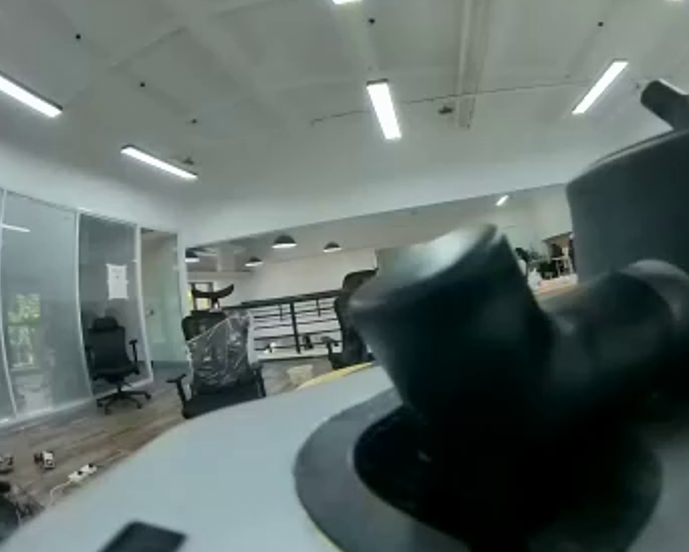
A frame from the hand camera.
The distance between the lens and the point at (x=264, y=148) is 5.37 m.
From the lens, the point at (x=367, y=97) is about 3.92 m away.
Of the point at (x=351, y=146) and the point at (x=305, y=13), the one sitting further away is the point at (x=351, y=146).
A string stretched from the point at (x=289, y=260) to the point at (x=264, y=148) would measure 2.38 m.
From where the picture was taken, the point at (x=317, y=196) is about 5.18 m away.
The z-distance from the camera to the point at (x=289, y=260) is 6.76 m.
